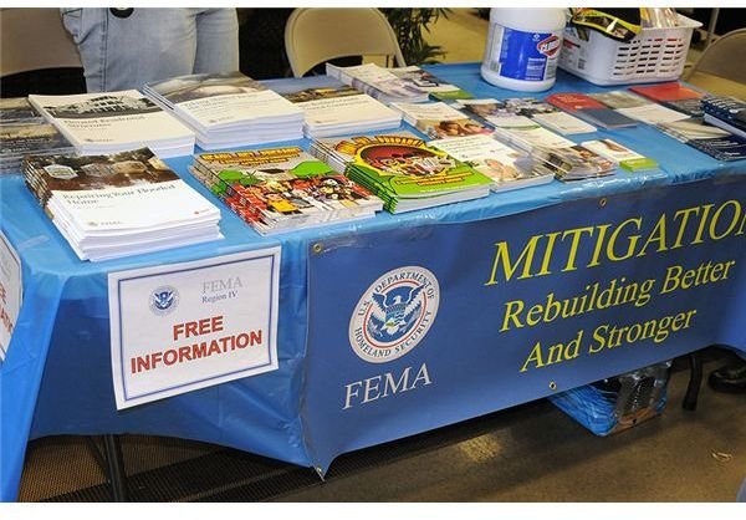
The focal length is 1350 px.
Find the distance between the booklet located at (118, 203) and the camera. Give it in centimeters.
194

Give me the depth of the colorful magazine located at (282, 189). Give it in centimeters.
207

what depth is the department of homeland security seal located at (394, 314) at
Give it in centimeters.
216

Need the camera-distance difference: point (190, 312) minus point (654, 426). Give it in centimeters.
-78

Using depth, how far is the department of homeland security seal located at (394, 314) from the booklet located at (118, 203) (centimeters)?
49

